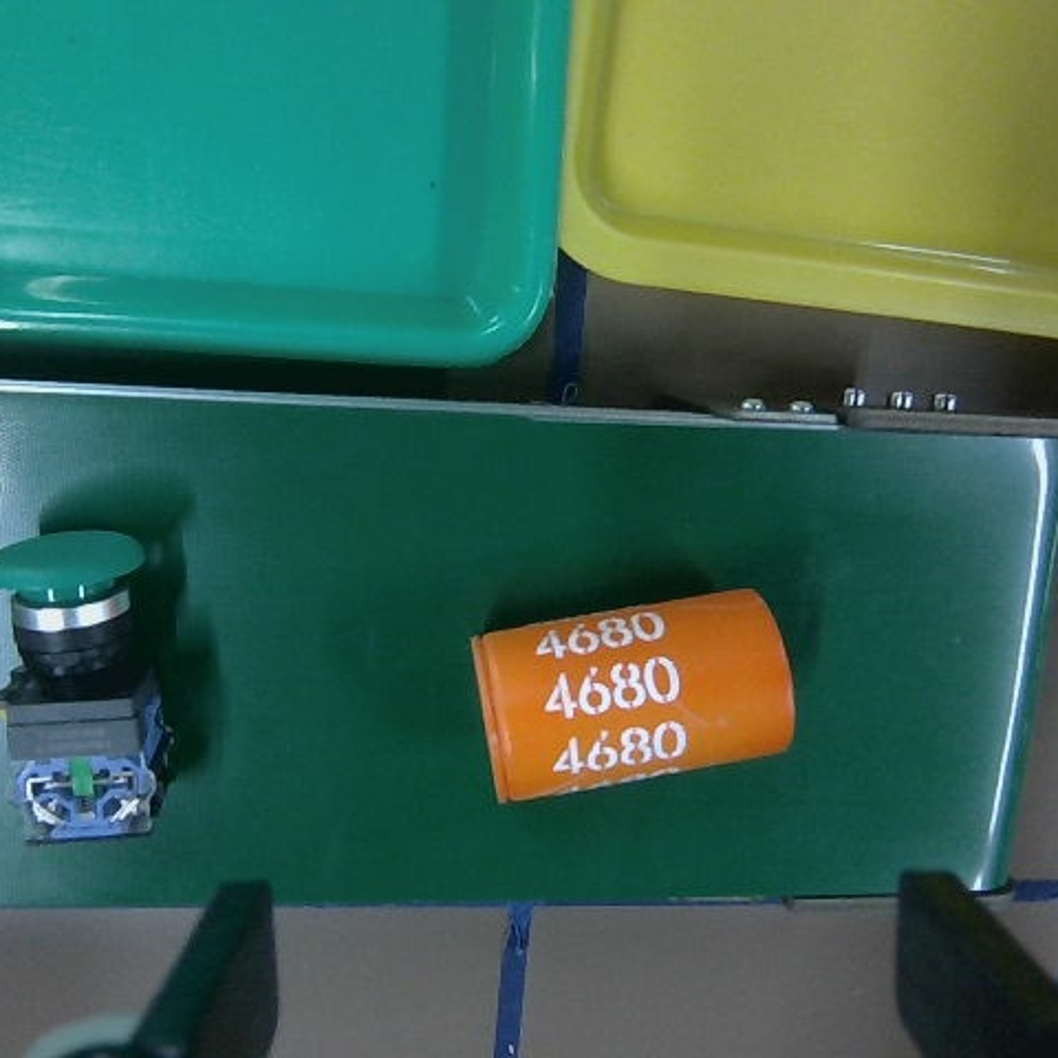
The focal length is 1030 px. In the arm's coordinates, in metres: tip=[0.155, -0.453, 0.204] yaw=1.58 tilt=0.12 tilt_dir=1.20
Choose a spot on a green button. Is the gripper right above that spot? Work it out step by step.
Green button: pixel (60, 567)
Spot straight below the gripper: (503, 688)
Error right in the picture ≈ -0.110 m
Error up in the picture ≈ 0.035 m
Picture right, in the arm's axes = (cos(yaw), sin(yaw)) = (cos(1.58), sin(1.58)) = (-0.009, 1.000)
Picture up, in the arm's axes = (-sin(yaw), cos(yaw)) = (-1.000, -0.009)
Move = error right × picture right + error up × picture up = -0.110 × (-0.009, 1.000) + 0.035 × (-1.000, -0.009) = (-0.034, -0.110) m
Goal = tip + move = (0.155, -0.453) + (-0.034, -0.110) = (0.121, -0.563) m
Distance to move = √((-0.034)² + (-0.110)²) = 0.115 m
Lined up (within 0.02 m)? 0.115 ≥ 0.02, so no
